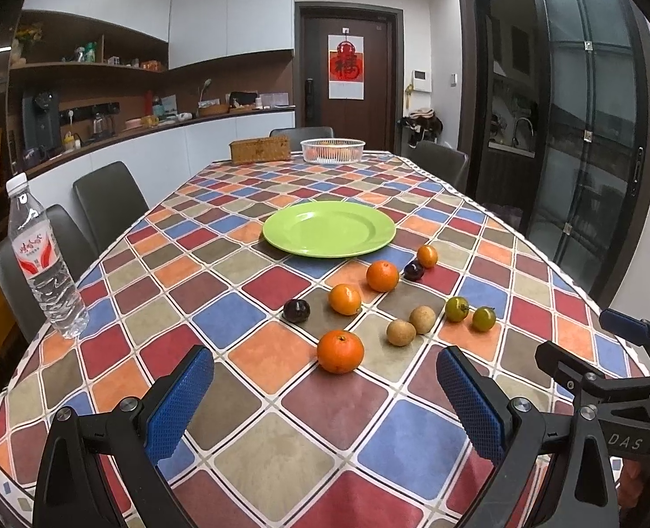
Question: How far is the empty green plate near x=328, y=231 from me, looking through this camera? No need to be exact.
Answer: 0.47 m

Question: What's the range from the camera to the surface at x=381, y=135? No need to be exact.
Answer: 2.47 m

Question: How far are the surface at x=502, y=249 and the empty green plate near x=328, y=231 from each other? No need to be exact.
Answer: 0.33 m

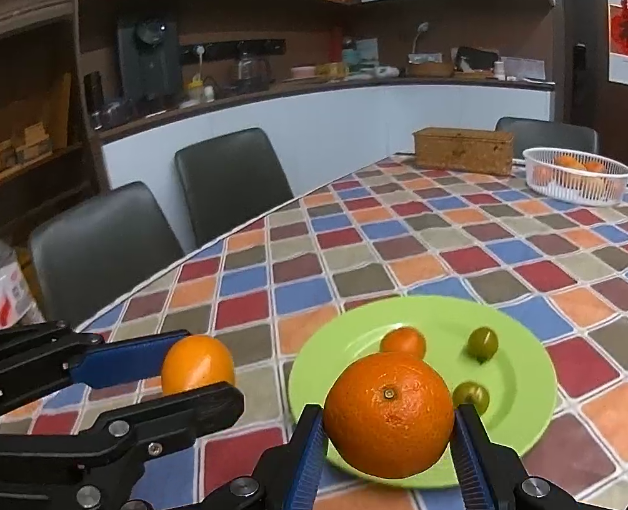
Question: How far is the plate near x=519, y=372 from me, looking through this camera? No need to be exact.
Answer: 0.28 m

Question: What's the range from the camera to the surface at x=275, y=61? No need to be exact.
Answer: 1.91 m

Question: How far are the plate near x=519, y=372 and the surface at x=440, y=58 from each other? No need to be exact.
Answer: 2.22 m

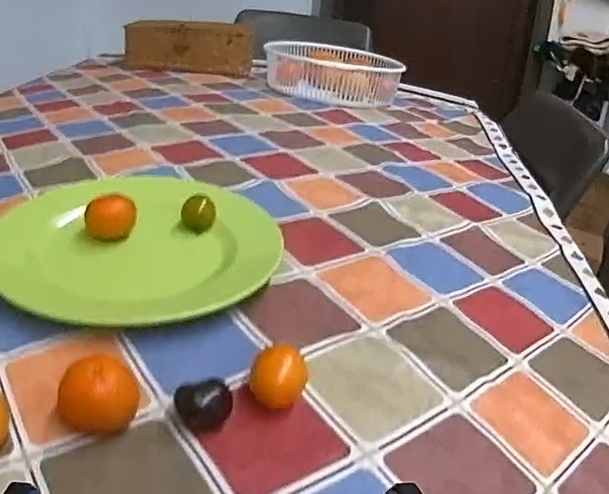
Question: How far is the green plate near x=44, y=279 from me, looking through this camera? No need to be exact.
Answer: 0.34 m

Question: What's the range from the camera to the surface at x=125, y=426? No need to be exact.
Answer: 0.24 m

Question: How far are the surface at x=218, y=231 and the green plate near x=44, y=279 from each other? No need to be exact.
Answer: 0.14 m

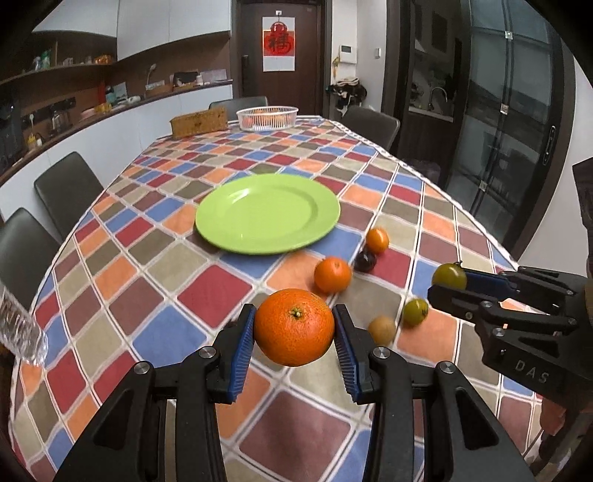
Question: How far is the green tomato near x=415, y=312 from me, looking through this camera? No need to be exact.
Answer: 0.20 m

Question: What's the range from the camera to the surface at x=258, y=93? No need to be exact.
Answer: 1.97 m

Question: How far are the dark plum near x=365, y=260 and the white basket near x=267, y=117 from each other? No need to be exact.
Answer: 0.78 m

